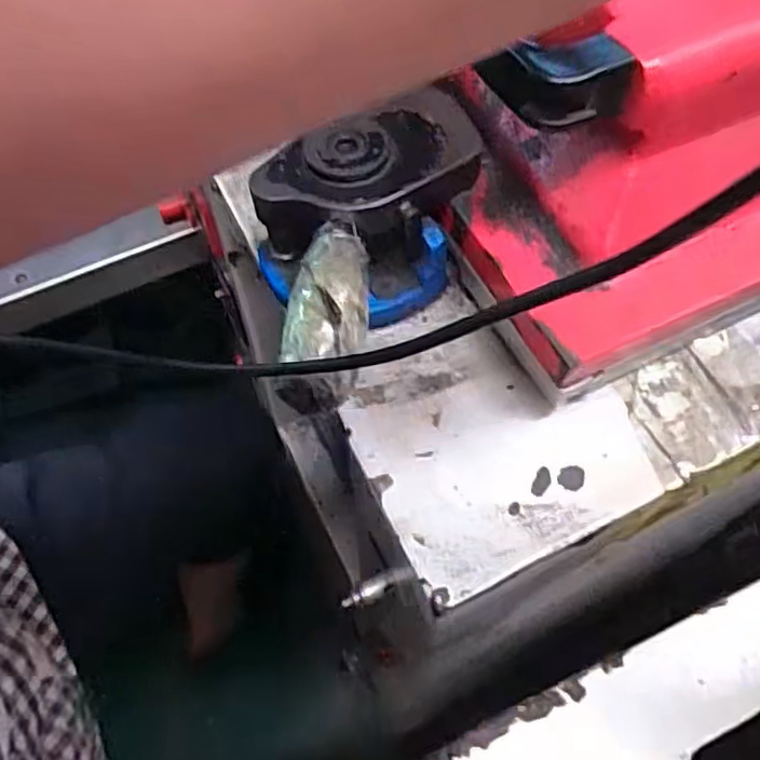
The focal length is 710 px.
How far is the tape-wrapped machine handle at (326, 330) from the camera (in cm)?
30.8
